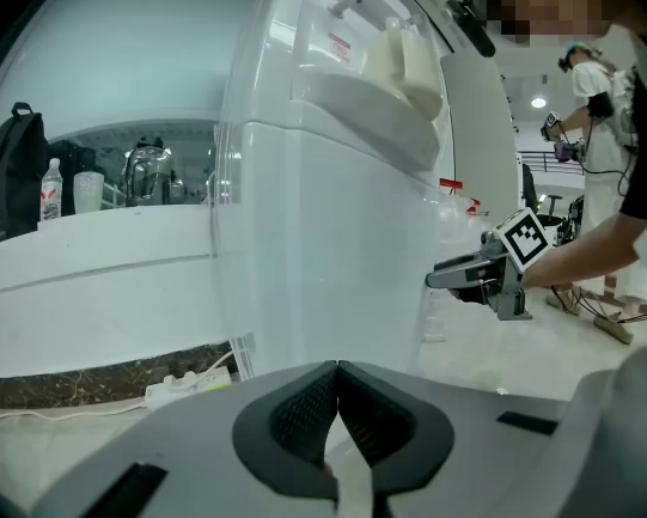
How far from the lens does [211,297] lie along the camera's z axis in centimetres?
33.4

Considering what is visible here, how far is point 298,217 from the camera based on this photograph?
12.5 cm

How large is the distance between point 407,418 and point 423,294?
244mm

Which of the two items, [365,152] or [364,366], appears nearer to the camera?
[364,366]

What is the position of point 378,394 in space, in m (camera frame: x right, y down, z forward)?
(0.024, 0.060, 0.066)

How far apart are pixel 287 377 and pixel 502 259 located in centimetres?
29.0

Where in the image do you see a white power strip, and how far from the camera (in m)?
(189, 384), 0.273 m

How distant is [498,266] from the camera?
0.620ft

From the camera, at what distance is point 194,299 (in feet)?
1.036

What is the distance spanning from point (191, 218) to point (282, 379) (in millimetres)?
349

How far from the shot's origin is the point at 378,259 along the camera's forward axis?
0.584ft

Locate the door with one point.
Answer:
(322, 261)

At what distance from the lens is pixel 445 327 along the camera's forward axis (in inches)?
19.06

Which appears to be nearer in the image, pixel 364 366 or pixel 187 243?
pixel 364 366

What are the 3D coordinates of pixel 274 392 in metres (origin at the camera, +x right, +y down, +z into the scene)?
(-0.023, 0.060, 0.068)

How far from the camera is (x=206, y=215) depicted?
318 millimetres

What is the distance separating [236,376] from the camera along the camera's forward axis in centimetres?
33.8

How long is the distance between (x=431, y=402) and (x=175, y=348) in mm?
442
